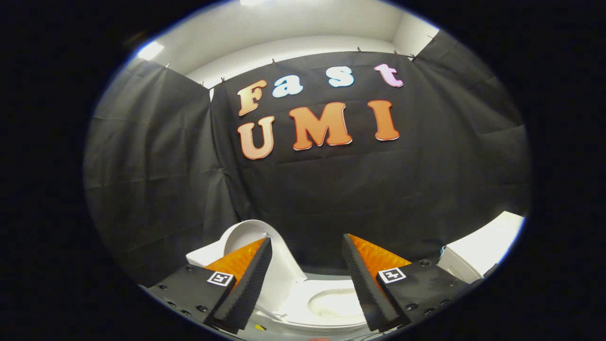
(1) Depth estimate for the black cloth wall at (331,189), please. [meters]
Solution: 1.036
(2) Looking at this photo, is the point at (245,82) farther from the camera than the point at (389,217)?
Solution: yes
(3) dist the black cloth wall at (331,189) to the point at (201,95) (meters)?
Solution: 1.751
(4) Is it the case that the point at (201,95) is closer to the camera than the point at (383,197)?
Solution: no
